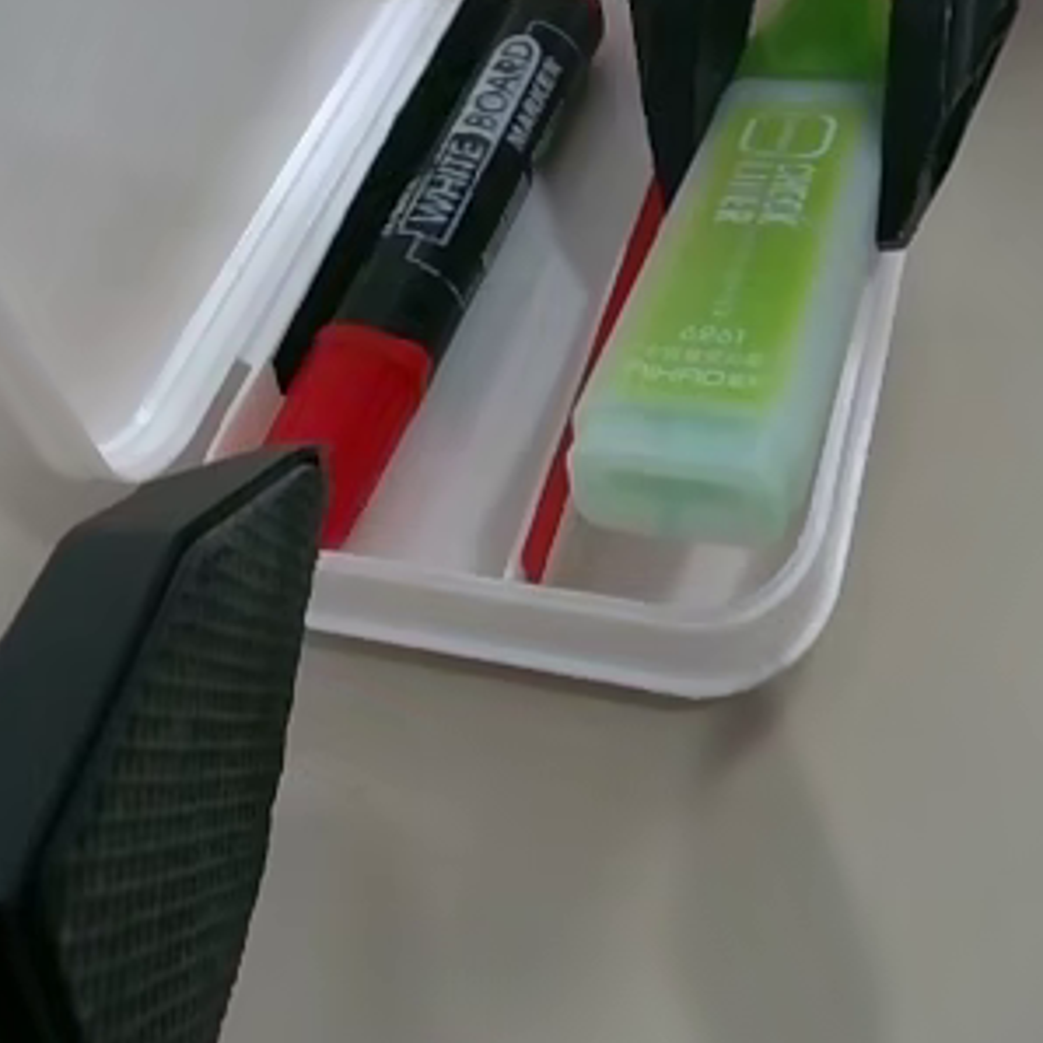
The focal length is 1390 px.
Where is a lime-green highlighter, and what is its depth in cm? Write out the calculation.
Location: (750, 257)
Endpoints: (663, 228), (862, 283)
Apparent size = √((862 − 663)² + (283 − 228)²) = 206 px
Actual size ≈ 2.5 cm
Distance = focal length × actual size ÷ apparent size = 1390 × 2.5 ÷ 206 = 16.9 cm
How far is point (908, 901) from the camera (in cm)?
17.0
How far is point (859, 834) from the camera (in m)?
0.176
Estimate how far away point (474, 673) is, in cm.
19.6
